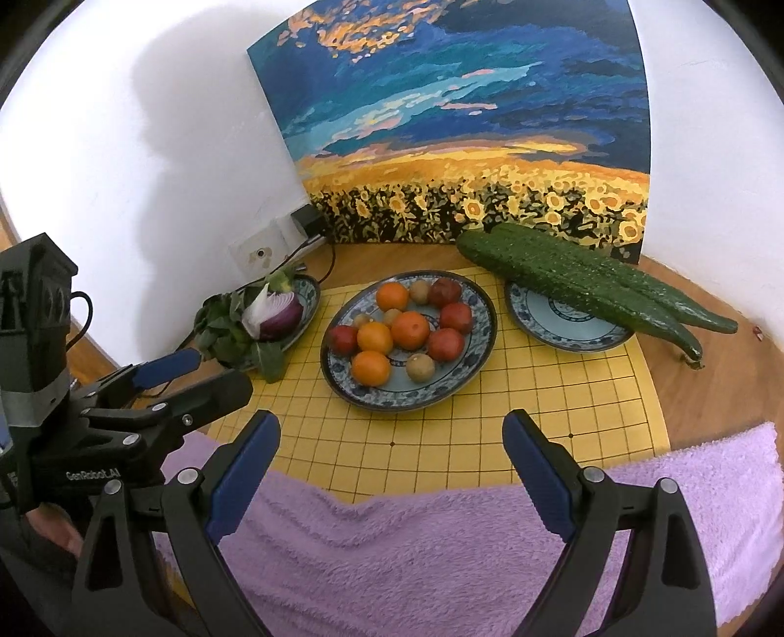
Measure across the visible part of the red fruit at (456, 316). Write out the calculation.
True size ≈ 3.0 cm
Opposite edges: (440, 312), (472, 321)
Apparent size = √((472 - 440)² + (321 - 312)²) = 33 px
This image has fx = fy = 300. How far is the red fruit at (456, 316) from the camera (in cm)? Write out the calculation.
Distance = focal length × true size / apparent size = 300 × 3.0 / 33 = 27.3 cm
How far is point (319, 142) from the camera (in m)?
0.367
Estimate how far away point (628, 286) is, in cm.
20.2
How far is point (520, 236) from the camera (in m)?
0.285
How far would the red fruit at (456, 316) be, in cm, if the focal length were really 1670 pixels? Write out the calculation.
Distance = focal length × true size / apparent size = 1670 × 3.0 / 33 = 151.8 cm
